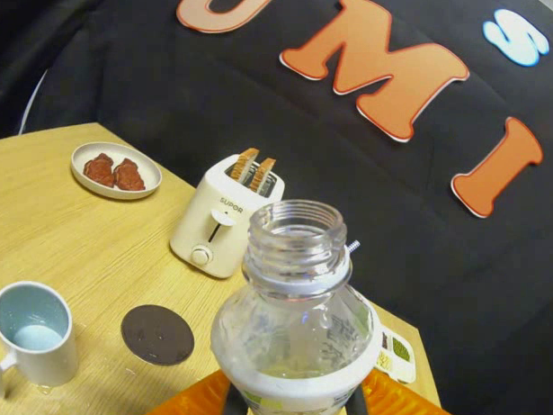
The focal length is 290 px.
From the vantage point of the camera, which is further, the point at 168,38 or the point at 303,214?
the point at 168,38

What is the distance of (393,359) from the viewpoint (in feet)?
1.51

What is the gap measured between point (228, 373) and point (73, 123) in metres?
1.01

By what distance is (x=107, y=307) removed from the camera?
31.0 centimetres

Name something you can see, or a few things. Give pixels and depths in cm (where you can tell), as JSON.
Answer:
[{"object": "round dark coaster", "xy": [156, 334], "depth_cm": 31.1}, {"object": "small card", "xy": [396, 355], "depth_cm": 47.7}, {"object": "small plate", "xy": [117, 170], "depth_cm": 56.7}, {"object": "white cup", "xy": [33, 342]}, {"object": "white toaster", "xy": [223, 216], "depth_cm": 41.5}]

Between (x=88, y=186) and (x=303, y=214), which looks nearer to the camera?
(x=303, y=214)

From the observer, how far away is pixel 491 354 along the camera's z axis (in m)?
0.64

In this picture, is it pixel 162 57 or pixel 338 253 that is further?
pixel 162 57

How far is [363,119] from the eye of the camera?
0.58m

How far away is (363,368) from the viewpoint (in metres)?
0.08

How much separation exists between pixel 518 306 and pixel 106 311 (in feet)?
3.17

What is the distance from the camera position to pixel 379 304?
69.2 cm

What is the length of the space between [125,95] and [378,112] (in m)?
0.66

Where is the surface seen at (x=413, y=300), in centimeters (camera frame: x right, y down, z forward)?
(35.2, 26.7, 66.6)

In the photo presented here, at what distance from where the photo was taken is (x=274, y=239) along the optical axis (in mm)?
79

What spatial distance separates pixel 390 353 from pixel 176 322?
0.41 meters

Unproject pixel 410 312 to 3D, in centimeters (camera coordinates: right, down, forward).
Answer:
(35.5, 31.3, 67.6)

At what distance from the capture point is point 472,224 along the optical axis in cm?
58.2
